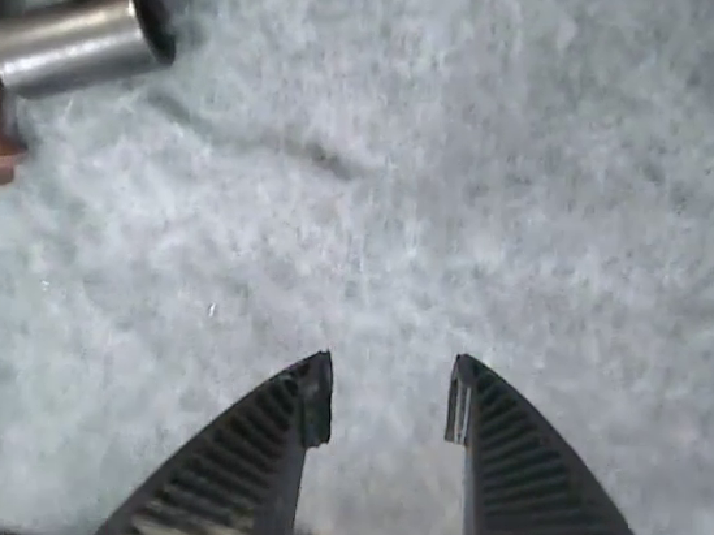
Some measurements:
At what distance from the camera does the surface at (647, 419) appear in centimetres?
19.0 centimeters

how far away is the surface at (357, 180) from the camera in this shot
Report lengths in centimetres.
15.9 centimeters

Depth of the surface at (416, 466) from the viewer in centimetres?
20.7 centimeters

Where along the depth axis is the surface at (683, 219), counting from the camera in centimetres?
15.7 centimeters

